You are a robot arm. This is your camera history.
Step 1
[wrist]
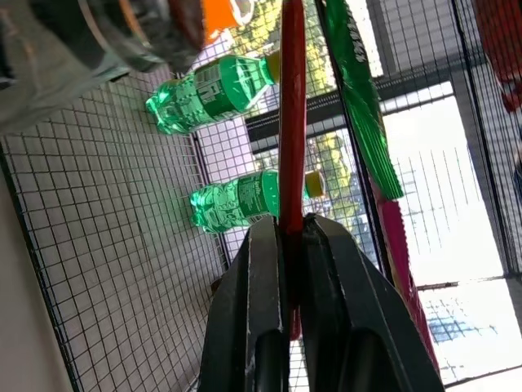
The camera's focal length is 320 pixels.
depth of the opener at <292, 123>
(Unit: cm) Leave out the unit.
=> 8.1
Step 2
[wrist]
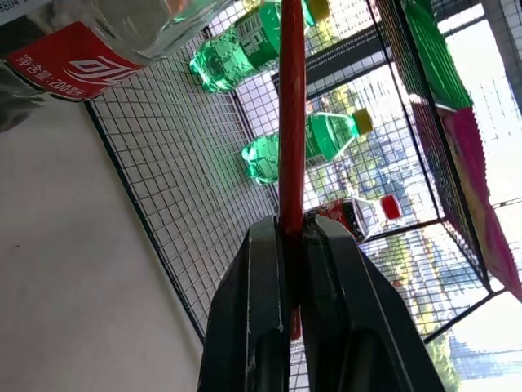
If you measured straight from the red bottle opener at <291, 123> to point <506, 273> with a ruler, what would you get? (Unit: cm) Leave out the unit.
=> 22.5
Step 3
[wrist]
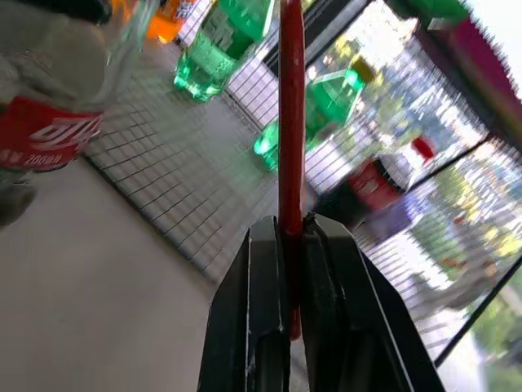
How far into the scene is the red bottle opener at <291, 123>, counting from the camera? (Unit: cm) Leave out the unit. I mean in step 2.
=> 8.1
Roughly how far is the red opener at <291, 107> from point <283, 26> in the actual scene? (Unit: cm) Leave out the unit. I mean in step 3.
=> 2.0
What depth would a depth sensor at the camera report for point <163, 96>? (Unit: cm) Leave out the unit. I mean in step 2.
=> 29.1
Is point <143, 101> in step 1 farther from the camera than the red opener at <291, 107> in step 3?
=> Yes
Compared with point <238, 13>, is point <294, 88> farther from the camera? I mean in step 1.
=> No
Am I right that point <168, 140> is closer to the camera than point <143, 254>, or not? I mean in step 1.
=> No
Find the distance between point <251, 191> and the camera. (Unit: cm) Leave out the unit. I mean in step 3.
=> 35.9
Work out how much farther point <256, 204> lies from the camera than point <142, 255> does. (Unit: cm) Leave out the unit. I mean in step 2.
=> 19.6
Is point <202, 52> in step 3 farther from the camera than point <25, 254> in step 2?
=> Yes
